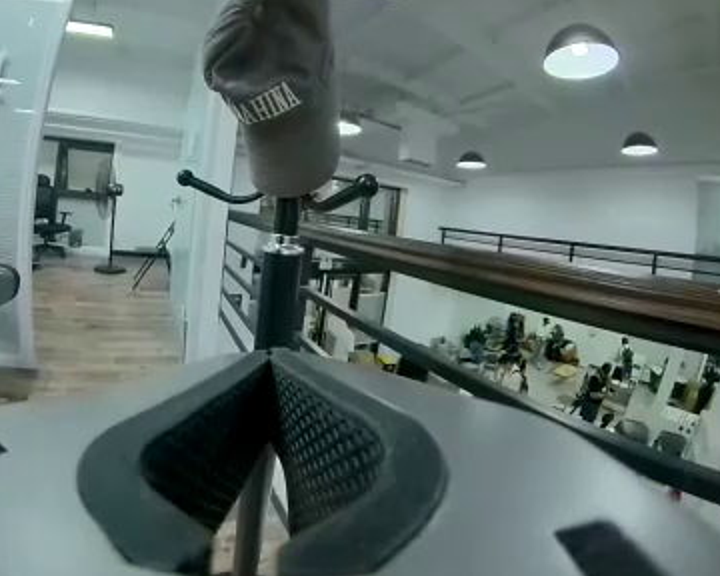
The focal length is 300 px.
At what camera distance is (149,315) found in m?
2.150

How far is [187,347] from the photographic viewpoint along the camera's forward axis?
1.577 m

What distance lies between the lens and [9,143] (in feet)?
2.251

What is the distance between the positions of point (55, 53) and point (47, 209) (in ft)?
10.727

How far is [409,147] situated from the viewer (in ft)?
13.803

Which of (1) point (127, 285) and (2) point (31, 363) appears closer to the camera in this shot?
(2) point (31, 363)

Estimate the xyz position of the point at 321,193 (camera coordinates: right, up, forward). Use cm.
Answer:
(-4.1, 10.5, 32.5)

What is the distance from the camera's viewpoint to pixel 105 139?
109.06 inches

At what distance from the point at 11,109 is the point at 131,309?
1859 millimetres

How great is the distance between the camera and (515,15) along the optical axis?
218.7cm

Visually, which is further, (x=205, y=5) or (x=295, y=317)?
(x=205, y=5)

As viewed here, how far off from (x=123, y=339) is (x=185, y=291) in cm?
67.9

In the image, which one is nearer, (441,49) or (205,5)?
(205,5)

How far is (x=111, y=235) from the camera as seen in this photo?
2.844m

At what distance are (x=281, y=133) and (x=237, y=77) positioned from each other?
0.231ft

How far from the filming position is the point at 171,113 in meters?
2.930

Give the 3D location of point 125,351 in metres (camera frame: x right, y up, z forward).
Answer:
(-1.421, -0.488, 1.576)

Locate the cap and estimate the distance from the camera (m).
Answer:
[281, 83], 0.222 m
